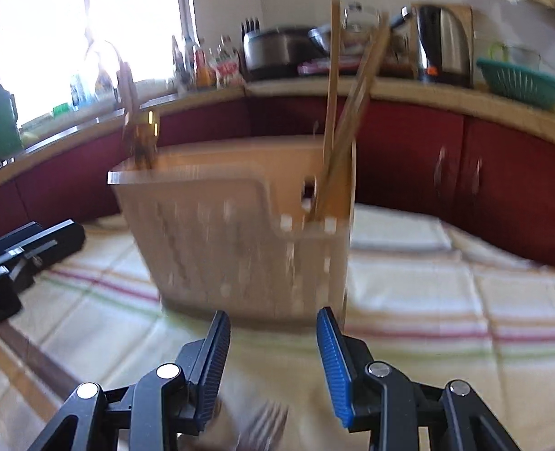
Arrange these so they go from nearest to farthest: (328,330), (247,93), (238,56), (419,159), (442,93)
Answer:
(328,330) → (442,93) → (419,159) → (247,93) → (238,56)

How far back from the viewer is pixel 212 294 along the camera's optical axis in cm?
22.3

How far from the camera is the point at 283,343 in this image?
21.7cm

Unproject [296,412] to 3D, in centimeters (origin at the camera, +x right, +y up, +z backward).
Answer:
(1.4, -13.0, -16.2)

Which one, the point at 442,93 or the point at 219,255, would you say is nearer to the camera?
the point at 219,255

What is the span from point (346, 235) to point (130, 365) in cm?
21.3

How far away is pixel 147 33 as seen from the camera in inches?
43.55

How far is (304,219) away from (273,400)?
0.144 metres

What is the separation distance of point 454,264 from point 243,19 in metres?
1.695

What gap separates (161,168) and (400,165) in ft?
1.651

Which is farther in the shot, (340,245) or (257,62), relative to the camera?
(257,62)

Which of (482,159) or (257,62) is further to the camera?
(257,62)

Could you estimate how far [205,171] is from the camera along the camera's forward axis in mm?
160

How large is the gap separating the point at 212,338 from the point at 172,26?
1687mm

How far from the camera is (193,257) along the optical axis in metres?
0.205

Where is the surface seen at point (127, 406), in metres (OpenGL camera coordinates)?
(-0.043, -0.050, -0.058)

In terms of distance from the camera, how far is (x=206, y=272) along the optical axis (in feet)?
0.689

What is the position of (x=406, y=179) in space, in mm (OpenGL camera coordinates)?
(283, 106, -562)

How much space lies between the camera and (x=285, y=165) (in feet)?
0.696

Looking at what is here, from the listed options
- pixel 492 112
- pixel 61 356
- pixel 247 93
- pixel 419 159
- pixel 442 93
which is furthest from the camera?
pixel 247 93

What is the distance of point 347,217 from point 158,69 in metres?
1.481

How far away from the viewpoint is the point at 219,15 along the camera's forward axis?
1.224 meters

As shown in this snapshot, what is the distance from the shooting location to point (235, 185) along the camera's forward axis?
0.160 meters
